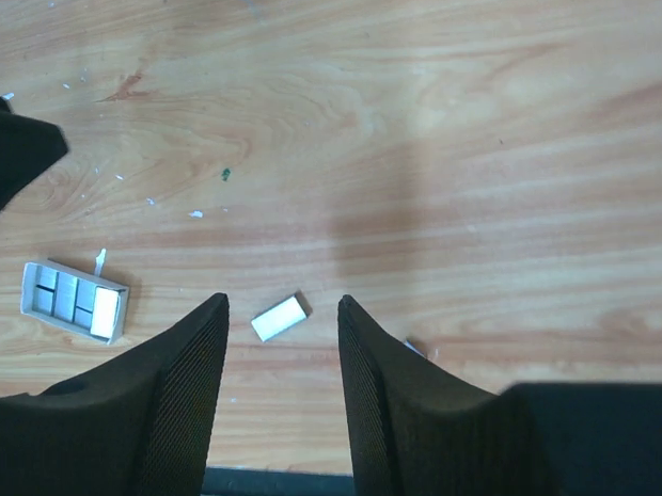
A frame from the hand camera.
What depth would a depth sensor at the camera report for the small grey tray @ (26, 292)? (in m) Return JSON. -> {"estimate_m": 0.236}
How far is the point at (412, 191) from me, looking through this camera? (in m) Return JSON. -> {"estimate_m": 0.202}
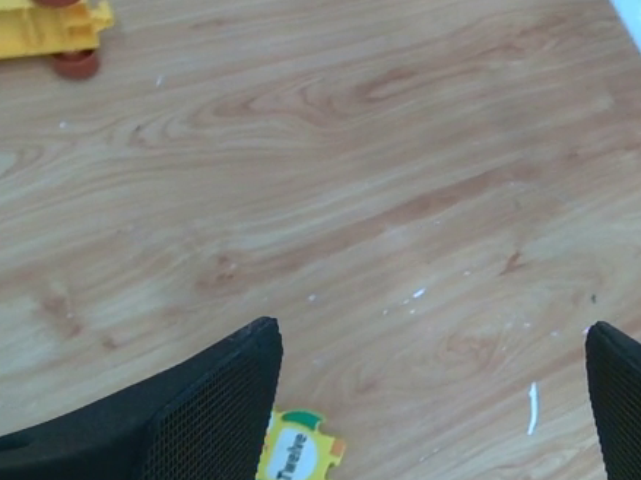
What depth would a depth sensor at the camera report for the point at (469, 365)? (in m) Return JSON. -> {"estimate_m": 0.400}
How far is the point at (161, 16) from me, looking through this camera? (in m) Return JSON. -> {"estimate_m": 0.454}
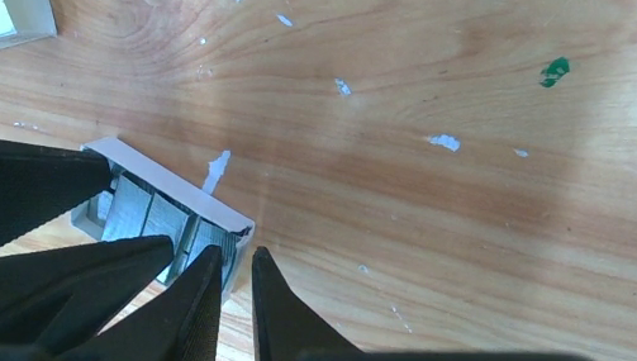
What depth would a depth sensor at the camera report for the point at (548, 336)? (in m) Return JSON. -> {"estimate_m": 0.129}
How far is the white tray @ (163, 179) from me, looking through this camera? (in m) Return JSON. -> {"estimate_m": 0.155}
